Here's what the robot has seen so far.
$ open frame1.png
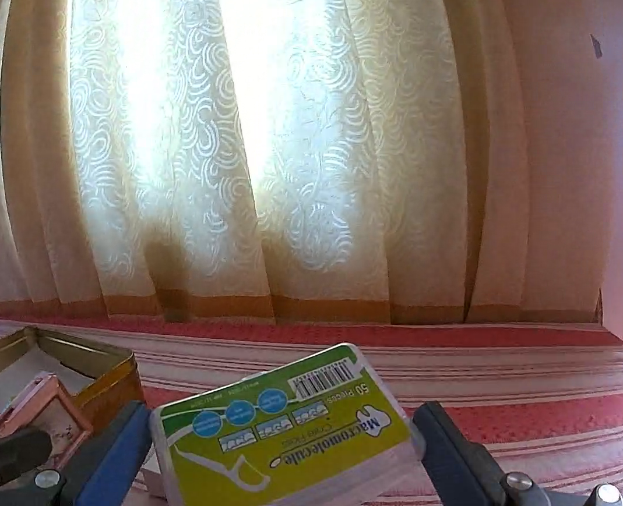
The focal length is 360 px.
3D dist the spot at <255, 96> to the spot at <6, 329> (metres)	0.531
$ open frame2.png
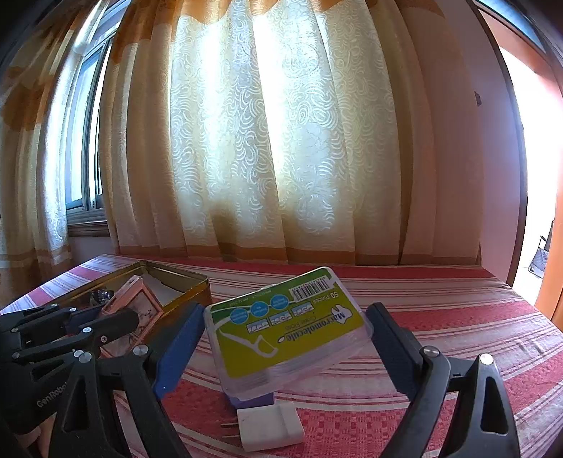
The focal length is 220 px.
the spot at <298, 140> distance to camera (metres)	0.425
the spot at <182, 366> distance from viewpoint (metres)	0.074
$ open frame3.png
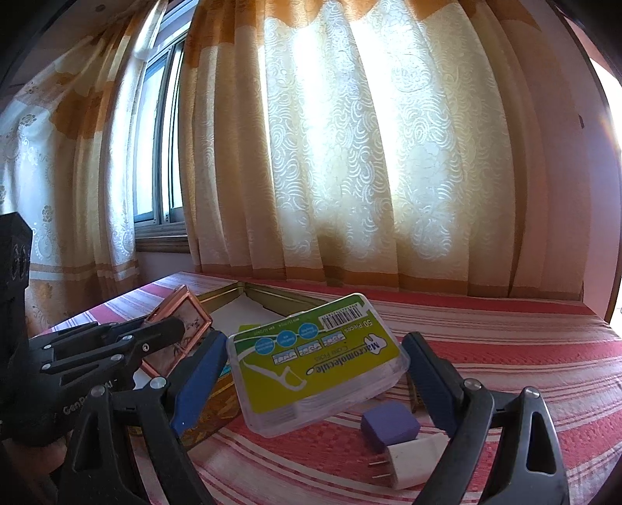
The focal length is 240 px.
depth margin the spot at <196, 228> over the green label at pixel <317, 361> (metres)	0.525
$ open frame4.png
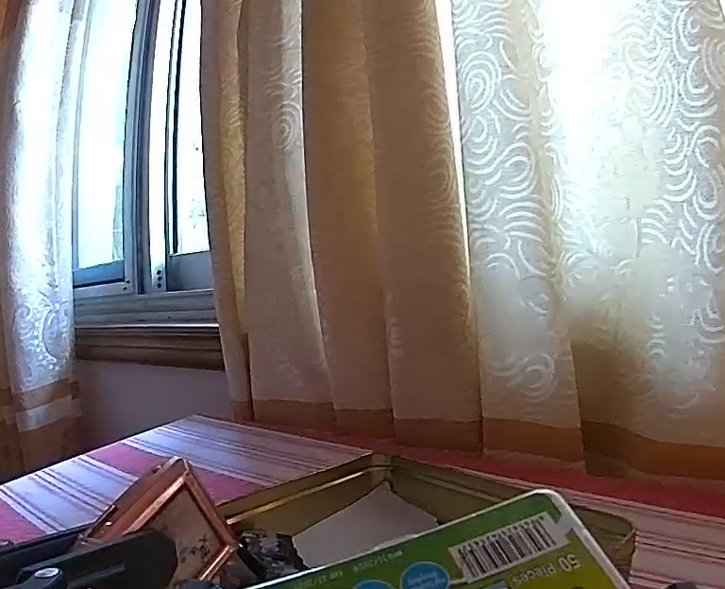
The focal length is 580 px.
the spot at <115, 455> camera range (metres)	0.564
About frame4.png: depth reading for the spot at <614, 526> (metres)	0.261
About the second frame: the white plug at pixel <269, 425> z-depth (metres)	0.114
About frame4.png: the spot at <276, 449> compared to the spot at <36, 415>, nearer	spot at <276, 449>
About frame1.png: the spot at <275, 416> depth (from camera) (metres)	0.099
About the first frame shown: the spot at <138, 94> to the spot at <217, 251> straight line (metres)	0.261
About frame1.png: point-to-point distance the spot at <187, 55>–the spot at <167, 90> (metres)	0.059
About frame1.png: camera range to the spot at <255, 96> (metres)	0.412
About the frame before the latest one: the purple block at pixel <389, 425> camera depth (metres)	0.154
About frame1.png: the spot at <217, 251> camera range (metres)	0.434
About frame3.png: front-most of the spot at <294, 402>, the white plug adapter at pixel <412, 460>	spot at <294, 402>
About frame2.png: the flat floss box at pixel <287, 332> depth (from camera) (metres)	0.094
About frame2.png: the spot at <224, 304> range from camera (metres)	0.108
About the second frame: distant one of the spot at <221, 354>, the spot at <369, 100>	spot at <369, 100>
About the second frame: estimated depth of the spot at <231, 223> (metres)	0.512
